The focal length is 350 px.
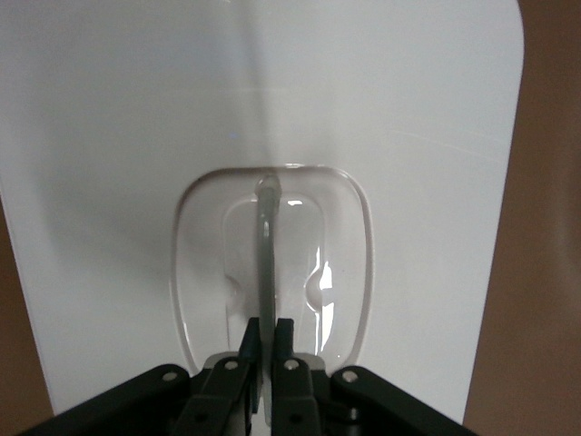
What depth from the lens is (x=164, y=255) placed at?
0.682 feet

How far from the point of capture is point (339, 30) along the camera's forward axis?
0.182 metres

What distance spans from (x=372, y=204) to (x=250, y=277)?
0.279 feet

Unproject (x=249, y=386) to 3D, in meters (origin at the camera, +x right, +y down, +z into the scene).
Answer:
(-0.015, 0.056, 0.120)

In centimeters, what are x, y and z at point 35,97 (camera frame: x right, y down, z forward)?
(-13.6, -6.5, 18.4)

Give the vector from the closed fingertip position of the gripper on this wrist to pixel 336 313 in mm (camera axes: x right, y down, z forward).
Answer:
(37, -5, 55)

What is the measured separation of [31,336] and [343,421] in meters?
0.222

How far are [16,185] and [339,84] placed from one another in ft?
0.607

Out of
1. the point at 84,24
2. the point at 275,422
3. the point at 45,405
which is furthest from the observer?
the point at 45,405

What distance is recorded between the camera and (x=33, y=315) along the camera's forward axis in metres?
0.212

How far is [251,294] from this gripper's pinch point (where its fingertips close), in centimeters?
5.0

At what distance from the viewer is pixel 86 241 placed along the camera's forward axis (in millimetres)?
204

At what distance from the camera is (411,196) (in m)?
0.212

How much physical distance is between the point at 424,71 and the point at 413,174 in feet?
0.187

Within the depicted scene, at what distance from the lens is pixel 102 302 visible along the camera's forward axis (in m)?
0.213

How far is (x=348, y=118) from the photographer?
0.197 m

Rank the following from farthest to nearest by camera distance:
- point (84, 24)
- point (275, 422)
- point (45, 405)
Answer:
1. point (45, 405)
2. point (84, 24)
3. point (275, 422)

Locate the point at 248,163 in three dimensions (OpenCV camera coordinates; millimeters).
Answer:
(-26, -33, 200)

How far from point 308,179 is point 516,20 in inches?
5.60

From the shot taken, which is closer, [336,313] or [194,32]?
[194,32]

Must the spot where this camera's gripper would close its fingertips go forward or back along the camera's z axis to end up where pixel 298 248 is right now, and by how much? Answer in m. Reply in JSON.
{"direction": "forward", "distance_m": 0.041}

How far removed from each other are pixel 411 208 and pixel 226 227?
0.112 meters

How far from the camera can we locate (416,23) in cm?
18.3

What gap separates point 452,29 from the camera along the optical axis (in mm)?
184

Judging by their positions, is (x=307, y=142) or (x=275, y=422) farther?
(x=307, y=142)

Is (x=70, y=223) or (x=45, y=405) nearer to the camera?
(x=70, y=223)

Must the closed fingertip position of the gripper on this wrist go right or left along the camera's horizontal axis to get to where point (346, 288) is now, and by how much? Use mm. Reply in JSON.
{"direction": "right", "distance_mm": 43}
